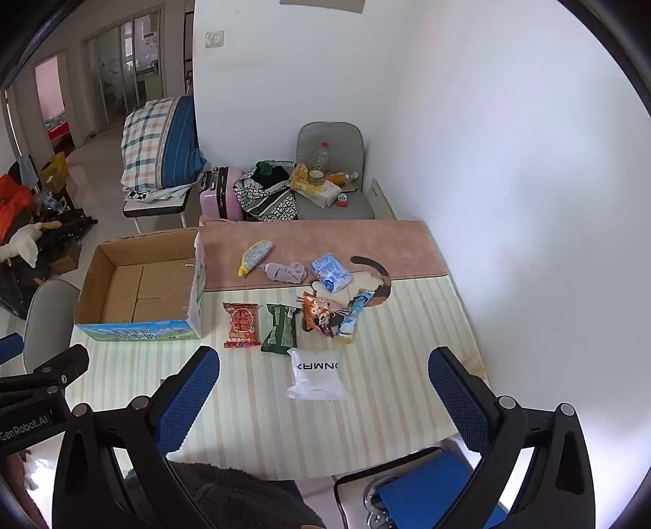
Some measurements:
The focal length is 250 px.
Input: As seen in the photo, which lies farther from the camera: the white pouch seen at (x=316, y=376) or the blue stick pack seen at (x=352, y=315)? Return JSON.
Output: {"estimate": "blue stick pack"}
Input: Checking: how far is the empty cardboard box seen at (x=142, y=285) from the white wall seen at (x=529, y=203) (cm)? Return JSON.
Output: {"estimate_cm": 99.4}
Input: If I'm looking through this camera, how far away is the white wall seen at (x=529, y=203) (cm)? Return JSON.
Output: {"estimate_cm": 41.5}
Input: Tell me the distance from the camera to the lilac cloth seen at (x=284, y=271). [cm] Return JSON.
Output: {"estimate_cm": 61.3}
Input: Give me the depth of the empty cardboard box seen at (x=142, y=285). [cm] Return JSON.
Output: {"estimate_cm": 55.8}
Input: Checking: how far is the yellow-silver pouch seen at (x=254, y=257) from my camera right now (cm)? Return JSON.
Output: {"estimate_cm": 63.5}
